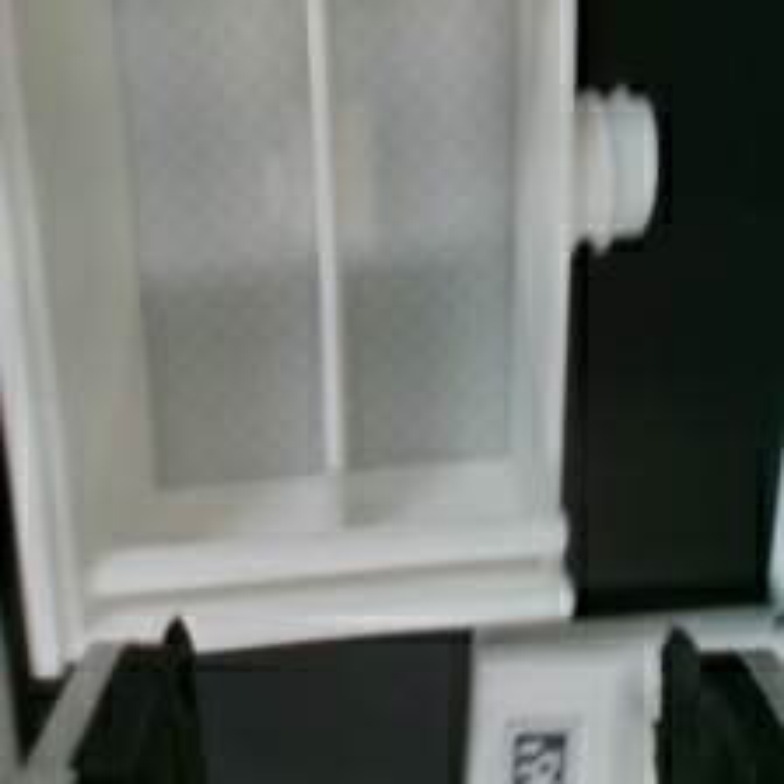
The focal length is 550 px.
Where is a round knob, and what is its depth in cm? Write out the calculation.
Pixel: (614, 169)
Opposite edges: (572, 169), (656, 169)
Apparent span = 656 − 572 = 84 px
True span ≈ 2.2 cm
Depth = focal length × true span / apparent span = 550 × 2.2 / 84 = 14.4 cm
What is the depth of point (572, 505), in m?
0.205
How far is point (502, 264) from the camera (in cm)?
18.8
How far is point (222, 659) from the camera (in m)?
0.206
